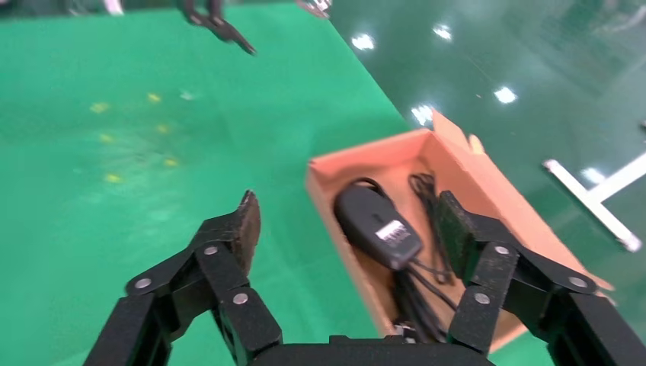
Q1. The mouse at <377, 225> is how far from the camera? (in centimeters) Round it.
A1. 34 cm

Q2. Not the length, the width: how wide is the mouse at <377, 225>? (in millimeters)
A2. 56 mm

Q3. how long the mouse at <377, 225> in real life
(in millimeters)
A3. 101 mm

